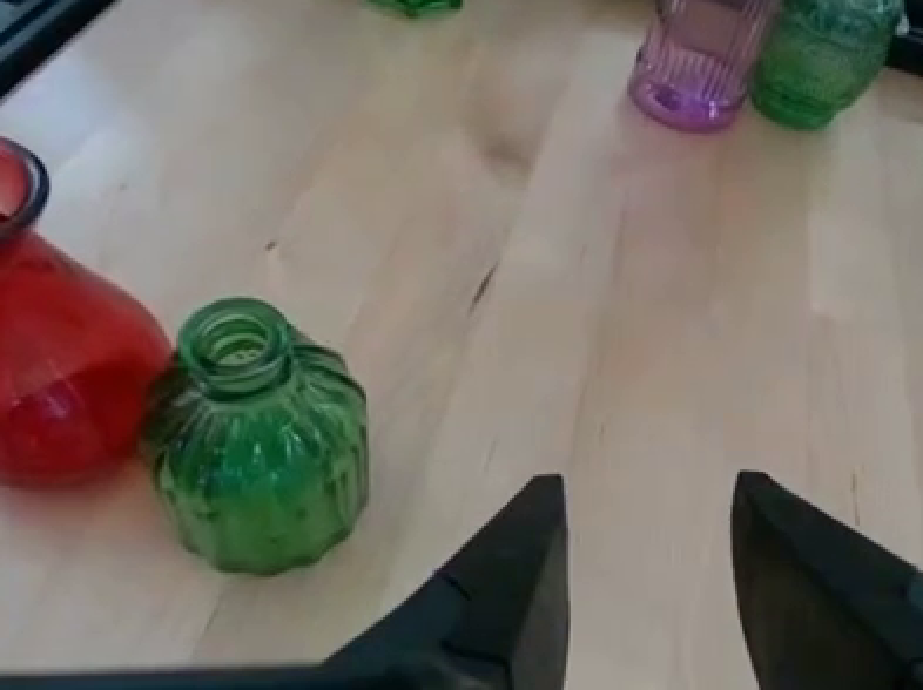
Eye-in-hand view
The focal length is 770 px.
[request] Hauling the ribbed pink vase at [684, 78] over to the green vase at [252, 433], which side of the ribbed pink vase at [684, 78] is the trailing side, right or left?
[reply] right
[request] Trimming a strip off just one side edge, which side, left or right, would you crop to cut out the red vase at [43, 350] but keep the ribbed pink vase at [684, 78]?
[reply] left
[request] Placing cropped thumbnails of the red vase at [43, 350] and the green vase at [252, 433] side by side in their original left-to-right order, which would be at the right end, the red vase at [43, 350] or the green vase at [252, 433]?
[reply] the green vase
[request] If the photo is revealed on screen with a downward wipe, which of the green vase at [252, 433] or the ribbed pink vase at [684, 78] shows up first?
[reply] the ribbed pink vase
